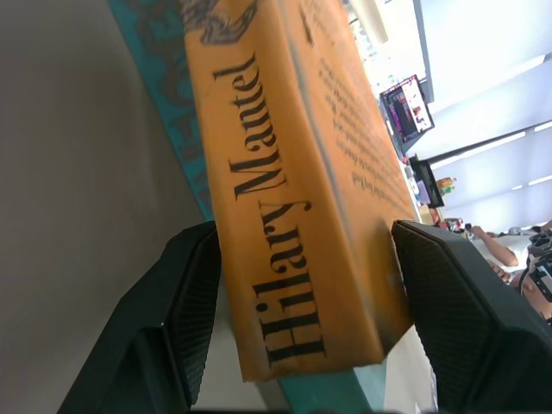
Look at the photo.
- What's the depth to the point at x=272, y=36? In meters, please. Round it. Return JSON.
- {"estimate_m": 0.08}
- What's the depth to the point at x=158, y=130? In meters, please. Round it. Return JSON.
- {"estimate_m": 0.13}
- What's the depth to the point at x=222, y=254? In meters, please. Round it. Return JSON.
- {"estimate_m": 0.08}
